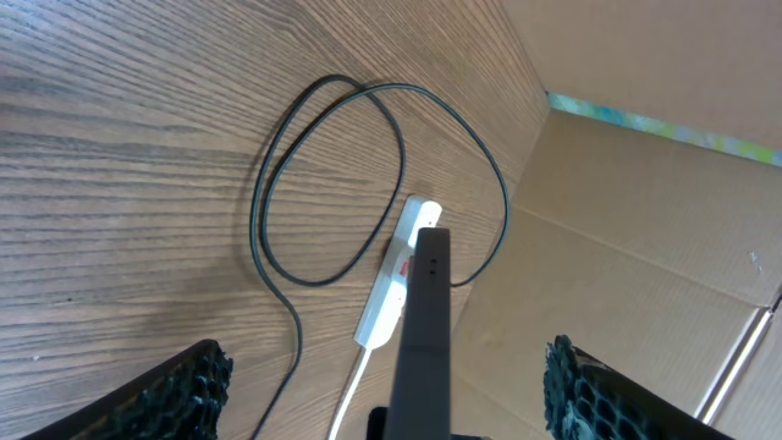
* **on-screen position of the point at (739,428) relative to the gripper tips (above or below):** below
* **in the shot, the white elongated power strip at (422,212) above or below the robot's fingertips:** above
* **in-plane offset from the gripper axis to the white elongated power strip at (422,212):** 3.6cm right, 13.1cm down
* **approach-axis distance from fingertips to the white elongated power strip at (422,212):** 36.6cm
